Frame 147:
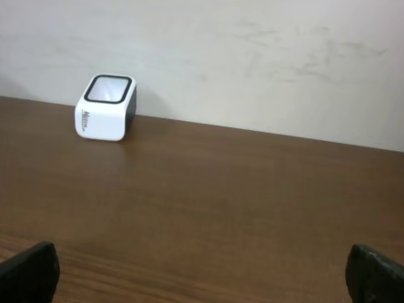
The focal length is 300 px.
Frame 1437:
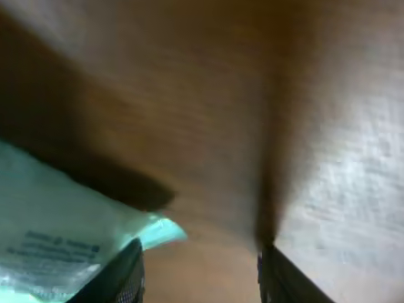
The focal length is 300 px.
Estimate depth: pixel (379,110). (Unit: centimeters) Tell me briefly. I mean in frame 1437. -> That's 5.9 cm.
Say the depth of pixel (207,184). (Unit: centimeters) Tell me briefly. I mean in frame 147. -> That's 44.6 cm.
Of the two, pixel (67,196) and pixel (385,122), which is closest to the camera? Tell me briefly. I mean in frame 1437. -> Should be pixel (385,122).
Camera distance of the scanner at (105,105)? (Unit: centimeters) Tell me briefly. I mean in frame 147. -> I'd say 51.9 cm.
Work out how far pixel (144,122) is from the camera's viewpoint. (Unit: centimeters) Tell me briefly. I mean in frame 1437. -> Estimated at 7.1 cm.
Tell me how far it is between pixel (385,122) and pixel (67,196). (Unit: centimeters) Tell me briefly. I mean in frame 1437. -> roughly 8.3 cm
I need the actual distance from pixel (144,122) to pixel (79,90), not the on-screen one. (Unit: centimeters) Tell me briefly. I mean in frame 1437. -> They're about 1.7 cm apart.
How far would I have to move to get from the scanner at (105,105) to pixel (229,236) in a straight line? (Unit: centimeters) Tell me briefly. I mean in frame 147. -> I get 32.0 cm.
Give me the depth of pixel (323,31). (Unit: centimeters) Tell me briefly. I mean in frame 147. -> Roughly 52.8 cm.
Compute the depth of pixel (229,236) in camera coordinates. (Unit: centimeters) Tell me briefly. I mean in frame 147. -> Pixel (229,236) sits about 35.2 cm away.
